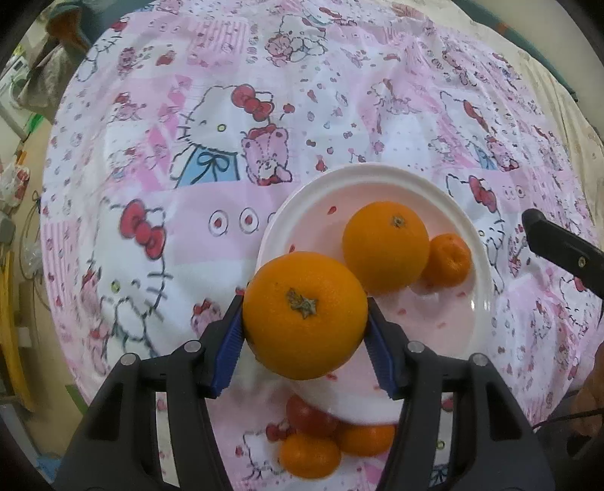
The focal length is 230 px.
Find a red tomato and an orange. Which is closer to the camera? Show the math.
Red tomato: pixel (305, 418), depth ≈ 11.6 cm
Orange: pixel (305, 306), depth ≈ 8.7 cm
Compare the depths: 8.7 < 11.6
Closer to the camera: orange
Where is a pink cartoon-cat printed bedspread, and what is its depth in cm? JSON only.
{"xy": [198, 113], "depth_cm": 18.5}
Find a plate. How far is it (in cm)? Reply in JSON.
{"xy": [449, 321], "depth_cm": 16.4}
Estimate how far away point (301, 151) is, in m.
0.190
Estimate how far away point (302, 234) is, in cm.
16.6
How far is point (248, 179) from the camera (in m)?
0.173
